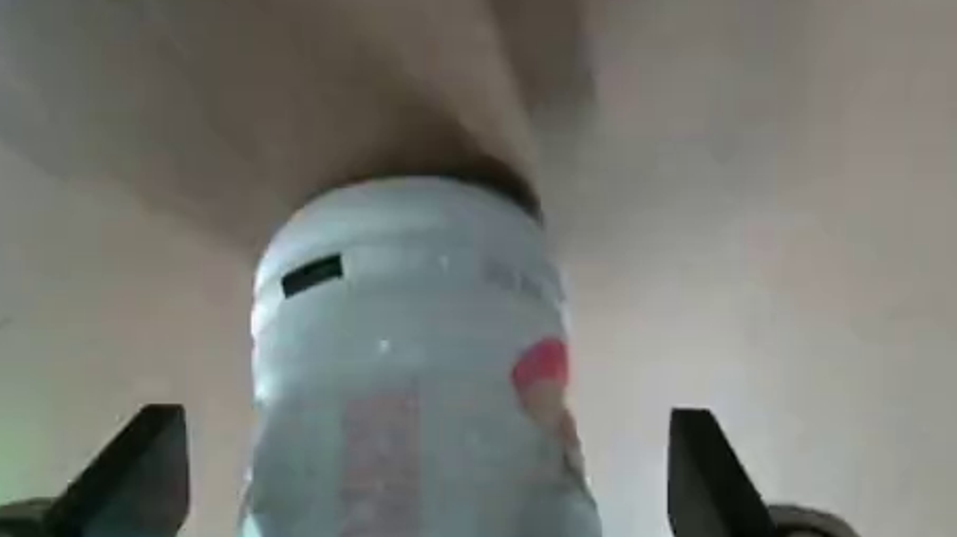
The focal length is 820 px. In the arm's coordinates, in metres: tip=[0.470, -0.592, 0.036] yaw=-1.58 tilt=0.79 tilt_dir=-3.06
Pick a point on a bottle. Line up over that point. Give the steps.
Bottle: at (419, 438)
Spot straight below the gripper: (424, 240)
Error right in the image ≈ -0.001 m
Error up in the image ≈ 0.028 m, after correcting for the viewing angle (in raw pixels, the point is below the landing spot)
Image right, in the arm's axes = (cos(yaw), sin(yaw)) = (cos(-1.58), sin(-1.58)) = (-0.009, -1.000)
Image up, in the arm's axes = (-sin(yaw), cos(yaw)) = (1.000, -0.009)
Move = error right × image right + error up × image up = -0.001 × (-0.009, -1.000) + 0.028 × (1.000, -0.009) = (0.028, 0.001) m
New position = tip + move = (0.470, -0.592) + (0.028, 0.001) = (0.498, -0.591) m
Distance to move = √(0.028² + 0.001²) = 0.028 m
Lined up already (within 0.02 m)? 0.028 ≥ 0.02, so no
